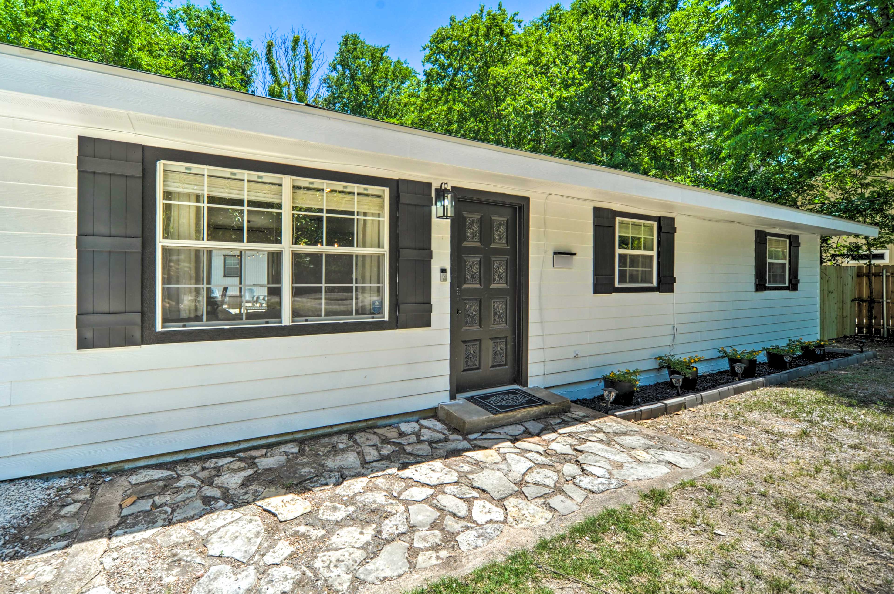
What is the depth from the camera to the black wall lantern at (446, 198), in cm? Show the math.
Edge pixels: (445, 182), (445, 218)
Actual size parallel to the image plane ≈ 32.4 cm
Size in pixels = 218 - 182 = 36 px
Focal length ≈ 420 px
Distance from the camera = focal length * actual size / size in pixels = 420 * 32.4 / 36 = 378.0 cm
